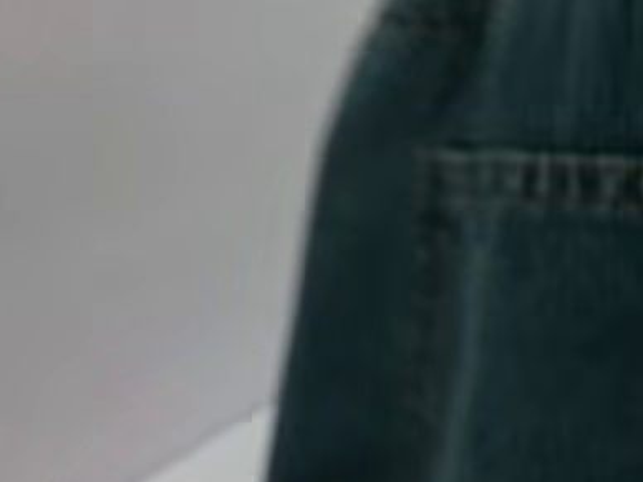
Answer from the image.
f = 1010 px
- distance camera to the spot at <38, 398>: 421 millimetres
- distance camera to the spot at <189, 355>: 484 millimetres
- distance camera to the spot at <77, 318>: 430 millimetres
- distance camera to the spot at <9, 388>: 409 millimetres
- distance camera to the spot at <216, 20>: 459 millimetres
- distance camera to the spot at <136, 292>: 453 millimetres
